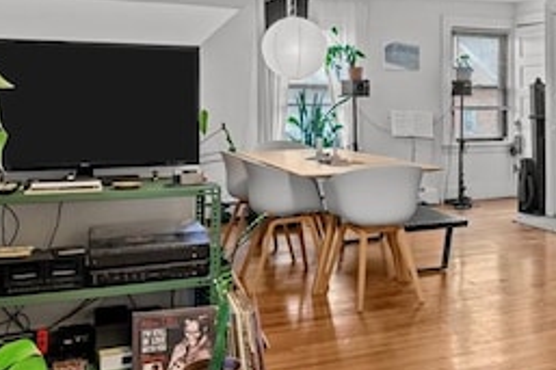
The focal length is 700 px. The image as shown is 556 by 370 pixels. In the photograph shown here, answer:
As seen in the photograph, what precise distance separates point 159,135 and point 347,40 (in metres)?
4.25

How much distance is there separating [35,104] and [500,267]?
10.1ft

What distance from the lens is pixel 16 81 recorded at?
3.14 meters

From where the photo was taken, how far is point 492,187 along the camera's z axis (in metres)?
7.85

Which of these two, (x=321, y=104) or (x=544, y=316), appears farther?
(x=321, y=104)

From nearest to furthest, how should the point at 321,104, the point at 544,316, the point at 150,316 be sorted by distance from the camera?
1. the point at 150,316
2. the point at 544,316
3. the point at 321,104

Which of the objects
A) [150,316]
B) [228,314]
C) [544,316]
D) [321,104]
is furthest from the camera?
[321,104]

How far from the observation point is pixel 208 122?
250 inches

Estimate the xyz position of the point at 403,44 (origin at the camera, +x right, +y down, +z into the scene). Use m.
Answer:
(1.37, -1.53, 7.39)

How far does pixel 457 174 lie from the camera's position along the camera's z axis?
25.2 feet

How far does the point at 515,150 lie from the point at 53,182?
19.6ft

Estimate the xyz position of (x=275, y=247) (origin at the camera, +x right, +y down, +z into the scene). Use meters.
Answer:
(0.02, 0.45, 5.41)

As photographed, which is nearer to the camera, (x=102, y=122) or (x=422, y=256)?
(x=102, y=122)

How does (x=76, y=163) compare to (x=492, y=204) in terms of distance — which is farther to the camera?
(x=492, y=204)

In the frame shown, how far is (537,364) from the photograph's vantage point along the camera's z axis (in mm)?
2980

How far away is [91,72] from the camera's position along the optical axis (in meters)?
3.15

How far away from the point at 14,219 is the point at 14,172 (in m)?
0.24

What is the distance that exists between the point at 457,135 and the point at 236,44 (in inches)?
107

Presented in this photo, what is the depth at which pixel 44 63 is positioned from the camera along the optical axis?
311 cm

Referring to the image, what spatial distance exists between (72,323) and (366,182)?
1528 millimetres

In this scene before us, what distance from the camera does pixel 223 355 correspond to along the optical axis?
1.85m

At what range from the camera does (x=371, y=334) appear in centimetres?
348

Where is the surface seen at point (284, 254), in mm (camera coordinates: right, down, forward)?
(83, 506, 5476)
